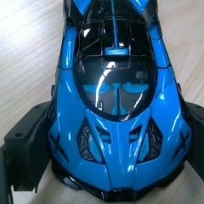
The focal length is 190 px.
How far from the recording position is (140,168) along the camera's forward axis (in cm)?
7.2

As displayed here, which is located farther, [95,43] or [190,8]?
[190,8]

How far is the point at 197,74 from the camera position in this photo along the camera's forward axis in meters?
0.132

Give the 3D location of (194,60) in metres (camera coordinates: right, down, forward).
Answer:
(0.069, -0.031, 0.138)

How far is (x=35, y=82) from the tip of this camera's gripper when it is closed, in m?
0.058

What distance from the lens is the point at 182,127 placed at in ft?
0.254

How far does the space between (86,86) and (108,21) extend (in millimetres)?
36

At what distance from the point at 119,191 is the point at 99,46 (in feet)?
0.208

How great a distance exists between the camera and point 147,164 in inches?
2.87

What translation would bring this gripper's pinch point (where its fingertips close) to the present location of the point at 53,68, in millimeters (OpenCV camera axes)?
(-42, -32, 18)

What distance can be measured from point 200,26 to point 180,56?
4.3 cm

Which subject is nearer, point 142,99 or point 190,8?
point 142,99

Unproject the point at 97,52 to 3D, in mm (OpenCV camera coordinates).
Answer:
(-2, -23, 86)

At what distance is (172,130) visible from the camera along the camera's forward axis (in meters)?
0.076

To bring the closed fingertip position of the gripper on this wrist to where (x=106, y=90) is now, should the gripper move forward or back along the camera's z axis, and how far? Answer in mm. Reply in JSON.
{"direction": "back", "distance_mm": 31}

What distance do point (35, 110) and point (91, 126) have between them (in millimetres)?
27

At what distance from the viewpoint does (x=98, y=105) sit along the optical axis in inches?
3.17

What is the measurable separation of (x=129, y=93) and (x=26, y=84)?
3.02 inches

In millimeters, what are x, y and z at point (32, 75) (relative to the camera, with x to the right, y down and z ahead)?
(-49, -19, 128)

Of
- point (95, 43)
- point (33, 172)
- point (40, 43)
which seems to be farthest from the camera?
point (40, 43)

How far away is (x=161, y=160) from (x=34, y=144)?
50 mm

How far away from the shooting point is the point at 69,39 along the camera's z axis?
0.099 meters

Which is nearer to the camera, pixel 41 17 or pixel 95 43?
pixel 95 43

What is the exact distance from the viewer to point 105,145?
74 mm

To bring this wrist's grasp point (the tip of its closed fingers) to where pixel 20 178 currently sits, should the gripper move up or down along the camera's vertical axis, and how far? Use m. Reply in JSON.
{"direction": "down", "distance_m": 0.019}

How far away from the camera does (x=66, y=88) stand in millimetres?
84

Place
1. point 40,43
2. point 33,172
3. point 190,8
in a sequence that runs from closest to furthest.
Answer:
point 33,172 → point 40,43 → point 190,8
